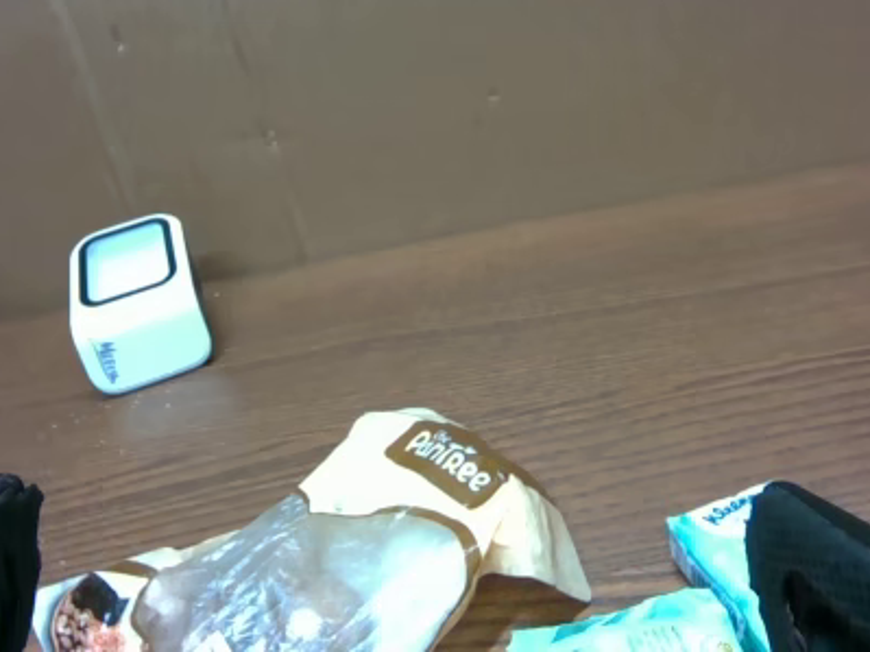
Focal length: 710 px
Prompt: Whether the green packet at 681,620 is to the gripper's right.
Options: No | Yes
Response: Yes

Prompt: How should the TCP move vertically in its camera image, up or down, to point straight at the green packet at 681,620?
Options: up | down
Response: down

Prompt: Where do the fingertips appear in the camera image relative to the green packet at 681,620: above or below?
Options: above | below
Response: above

